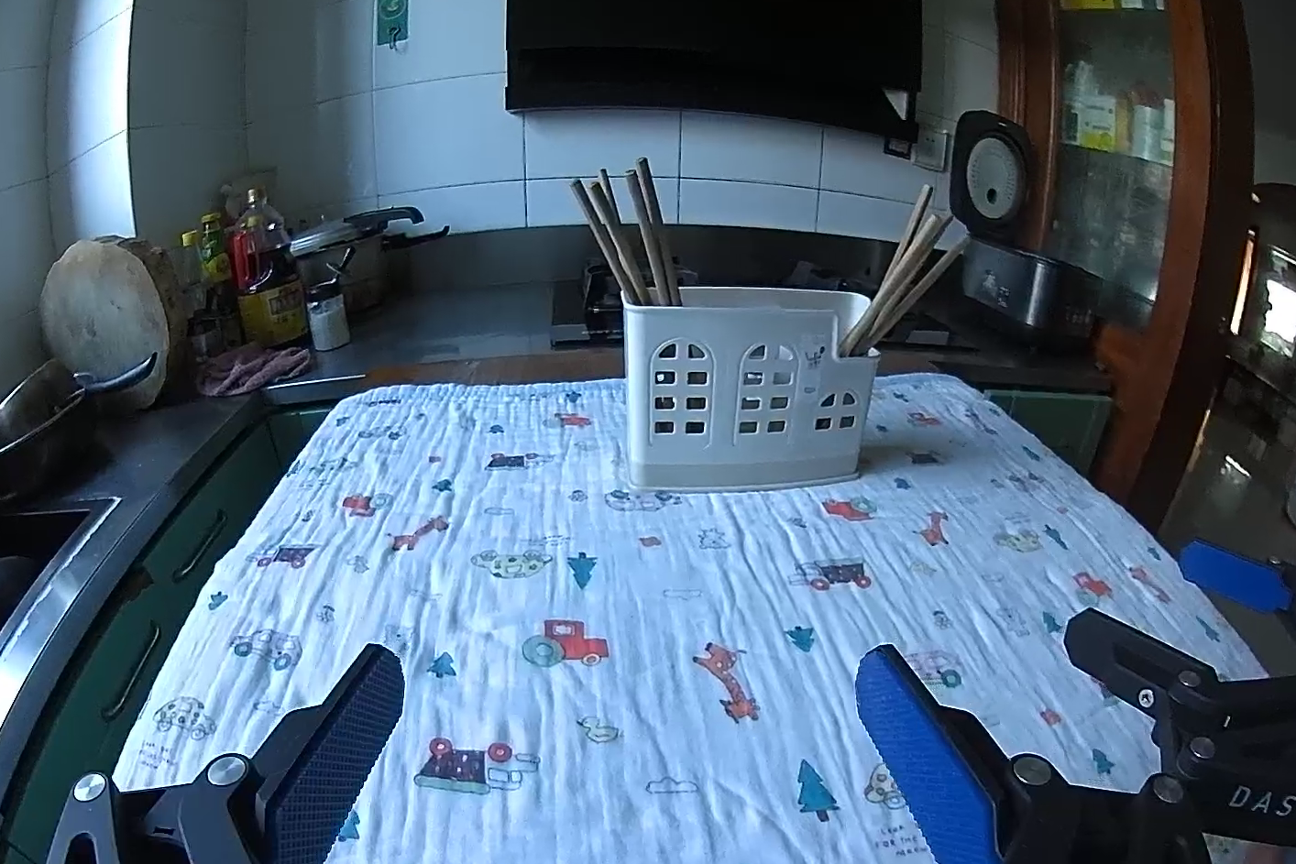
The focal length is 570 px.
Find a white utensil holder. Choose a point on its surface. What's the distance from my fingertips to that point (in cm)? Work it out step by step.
Where the fingertips would meet: at (629, 638), depth ≈ 13.1 cm
White utensil holder: at (743, 397), depth ≈ 39.2 cm
Ahead = object depth − fingertip depth = 39.2 − 13.1 = 26.1 cm
Right of the fingertips ≈ 8.0 cm
Down from the fingertips ≈ -10.2 cm
Total distance = √(ahead² + right² + down²) = √(26.1² + 8.0² + (-10.2)²) = 29.1 cm
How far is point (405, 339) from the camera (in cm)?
82.4
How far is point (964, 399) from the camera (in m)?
0.60
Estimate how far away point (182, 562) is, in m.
0.50
